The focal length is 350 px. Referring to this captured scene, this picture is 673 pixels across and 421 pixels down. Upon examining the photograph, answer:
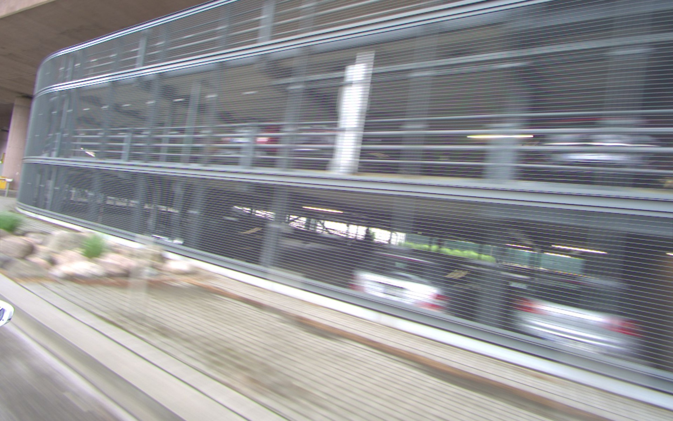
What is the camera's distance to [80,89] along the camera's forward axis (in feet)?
38.8

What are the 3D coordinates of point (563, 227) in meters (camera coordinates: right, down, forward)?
(3.03, 0.10, 4.64)

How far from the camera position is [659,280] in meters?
8.06

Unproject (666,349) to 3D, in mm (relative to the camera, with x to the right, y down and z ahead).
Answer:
(7328, 2775, 7711)

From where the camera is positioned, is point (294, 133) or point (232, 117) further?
point (232, 117)

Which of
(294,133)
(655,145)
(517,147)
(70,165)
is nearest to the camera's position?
(655,145)

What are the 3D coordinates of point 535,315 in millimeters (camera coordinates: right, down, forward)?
(3200, 1483, 5601)

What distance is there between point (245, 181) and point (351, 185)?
2.49 m

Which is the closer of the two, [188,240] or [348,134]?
[348,134]

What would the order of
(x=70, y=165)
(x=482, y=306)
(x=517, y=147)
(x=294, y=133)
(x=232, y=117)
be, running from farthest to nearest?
(x=70, y=165), (x=482, y=306), (x=232, y=117), (x=294, y=133), (x=517, y=147)

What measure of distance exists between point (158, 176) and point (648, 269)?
1277cm

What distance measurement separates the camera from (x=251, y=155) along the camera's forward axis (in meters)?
7.40

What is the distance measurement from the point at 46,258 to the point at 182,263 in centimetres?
207

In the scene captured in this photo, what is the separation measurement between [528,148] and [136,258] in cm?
725

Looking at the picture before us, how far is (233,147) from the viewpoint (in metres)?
7.70

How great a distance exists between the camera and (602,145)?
4.11 metres

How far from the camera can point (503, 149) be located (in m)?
4.72

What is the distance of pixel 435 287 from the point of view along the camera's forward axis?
5.62 m

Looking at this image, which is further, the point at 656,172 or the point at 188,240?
the point at 188,240

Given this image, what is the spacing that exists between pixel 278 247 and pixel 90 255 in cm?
323

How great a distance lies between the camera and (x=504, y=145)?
4.75 m

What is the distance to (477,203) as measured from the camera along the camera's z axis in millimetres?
4905

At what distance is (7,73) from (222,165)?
30061mm
